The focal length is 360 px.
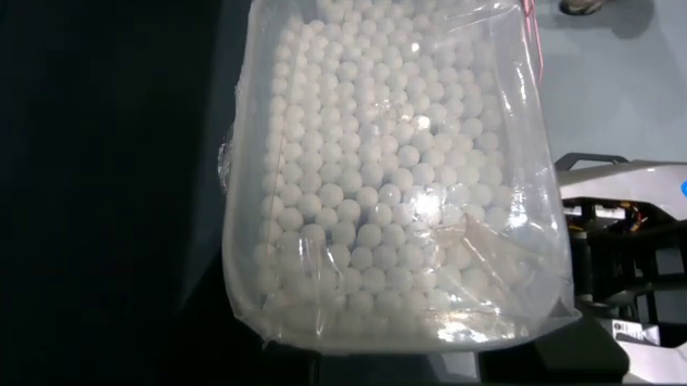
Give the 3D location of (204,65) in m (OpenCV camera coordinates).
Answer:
(-0.088, -0.081, 0.226)

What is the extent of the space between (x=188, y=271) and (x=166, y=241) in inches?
0.84

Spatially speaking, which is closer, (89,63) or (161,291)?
(161,291)

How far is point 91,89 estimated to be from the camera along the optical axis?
0.741ft

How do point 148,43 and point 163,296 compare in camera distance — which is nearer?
point 163,296

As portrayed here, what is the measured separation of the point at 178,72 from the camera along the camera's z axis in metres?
0.226

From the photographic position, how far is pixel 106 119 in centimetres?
21.8

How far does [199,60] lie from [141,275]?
0.446 ft

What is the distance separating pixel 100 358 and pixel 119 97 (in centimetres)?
15.2

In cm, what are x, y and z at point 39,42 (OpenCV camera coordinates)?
(-20.3, -10.1, 23.9)

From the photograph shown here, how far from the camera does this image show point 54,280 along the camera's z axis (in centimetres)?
18.6

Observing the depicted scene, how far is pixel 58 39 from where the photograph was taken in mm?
240

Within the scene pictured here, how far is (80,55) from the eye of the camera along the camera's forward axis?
0.235 metres

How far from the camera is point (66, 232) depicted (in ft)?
0.639

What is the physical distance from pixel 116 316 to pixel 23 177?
10.6 cm

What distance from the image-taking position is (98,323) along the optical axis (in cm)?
17.8

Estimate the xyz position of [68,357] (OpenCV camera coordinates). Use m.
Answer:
(-0.135, 0.081, 0.173)

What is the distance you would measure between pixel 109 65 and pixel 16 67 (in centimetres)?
6.0

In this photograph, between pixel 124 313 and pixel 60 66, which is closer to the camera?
pixel 124 313

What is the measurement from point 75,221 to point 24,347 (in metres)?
0.065

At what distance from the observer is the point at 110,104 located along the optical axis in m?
0.221
